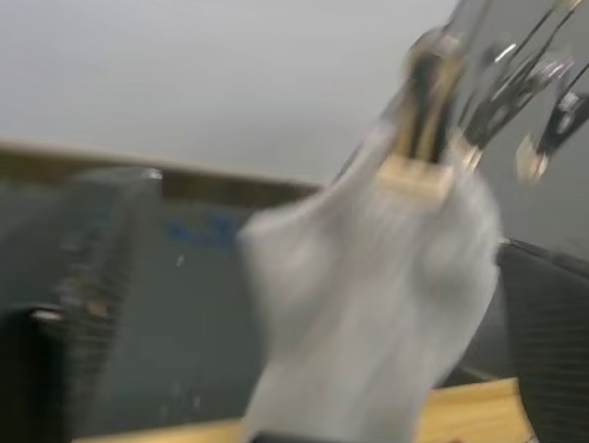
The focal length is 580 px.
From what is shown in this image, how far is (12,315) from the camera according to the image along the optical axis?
62 millimetres

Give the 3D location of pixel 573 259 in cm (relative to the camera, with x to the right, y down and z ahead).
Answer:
(4.6, 0.6, 9.5)

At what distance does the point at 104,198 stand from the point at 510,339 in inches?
2.65

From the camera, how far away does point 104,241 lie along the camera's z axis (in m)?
0.07

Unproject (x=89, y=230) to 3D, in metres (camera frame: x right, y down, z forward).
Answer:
(-0.027, 0.001, 0.076)

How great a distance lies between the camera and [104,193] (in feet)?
0.28

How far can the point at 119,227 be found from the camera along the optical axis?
78 millimetres

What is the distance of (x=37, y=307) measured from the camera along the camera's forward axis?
6.3 centimetres

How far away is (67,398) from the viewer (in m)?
0.07

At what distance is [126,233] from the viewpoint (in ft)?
0.27

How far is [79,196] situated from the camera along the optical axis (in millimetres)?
84

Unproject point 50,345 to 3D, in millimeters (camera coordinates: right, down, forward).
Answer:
(-27, 14, 65)

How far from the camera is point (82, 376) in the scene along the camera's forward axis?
69 mm
